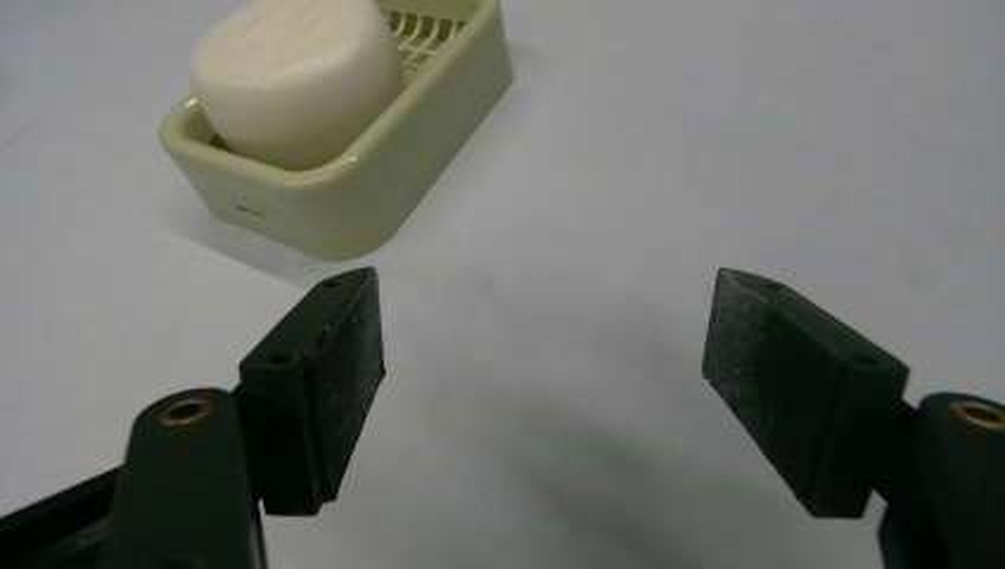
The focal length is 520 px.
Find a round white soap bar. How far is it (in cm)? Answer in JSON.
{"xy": [297, 77], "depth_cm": 15.0}
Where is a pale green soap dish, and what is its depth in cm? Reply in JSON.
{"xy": [333, 207], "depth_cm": 15.5}
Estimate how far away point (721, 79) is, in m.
0.201
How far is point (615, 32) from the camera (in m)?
0.228
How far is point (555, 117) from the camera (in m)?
0.200
